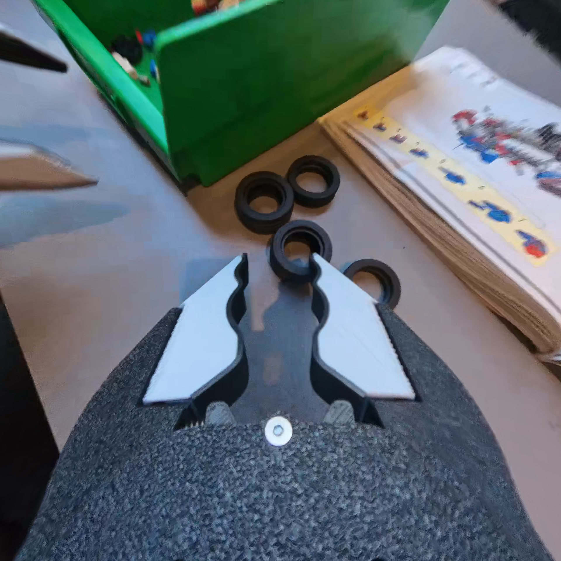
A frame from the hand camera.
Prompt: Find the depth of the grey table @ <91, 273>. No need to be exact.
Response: 17 centimetres.

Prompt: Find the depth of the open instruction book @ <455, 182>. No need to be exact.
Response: 18 centimetres.

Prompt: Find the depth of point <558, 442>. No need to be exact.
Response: 16 centimetres.

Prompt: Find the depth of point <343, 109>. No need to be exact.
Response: 21 centimetres.

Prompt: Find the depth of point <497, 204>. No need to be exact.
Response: 17 centimetres.

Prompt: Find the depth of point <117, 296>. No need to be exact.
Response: 17 centimetres.

